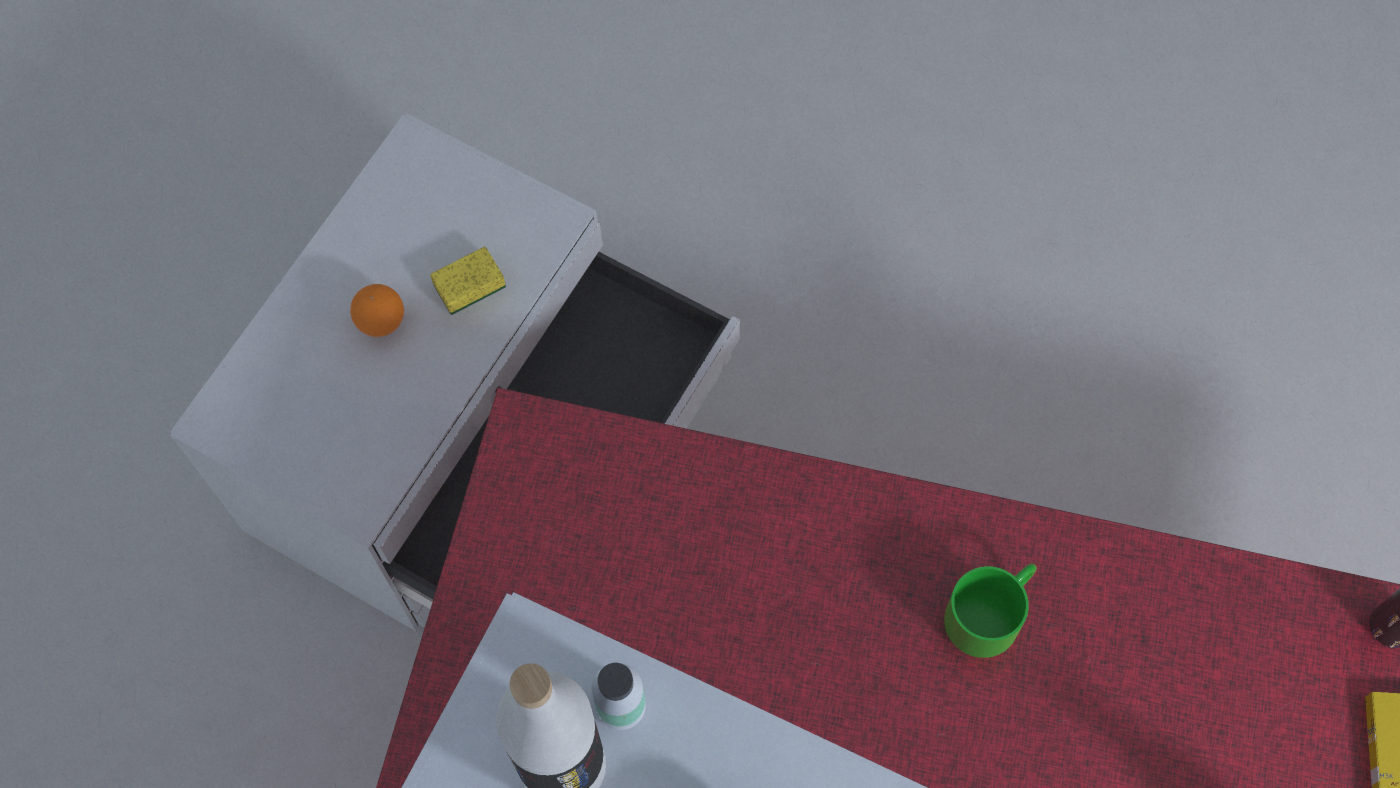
Question: Pixel (1128,587) is how far from the mug at (987,610) in centimetres? Leave out the unit.
Answer: 17

Question: Less than 85 cm from the camera: is that where the bottle at (618,696) is?
Answer: No

Question: How far back from the lens is pixel (574,756) in centimetres? Leave out the unit.
Answer: 146

Question: please estimate depth for pixel (387,672)
Report lengths in centimetres. Leave out the unit.
Answer: 277

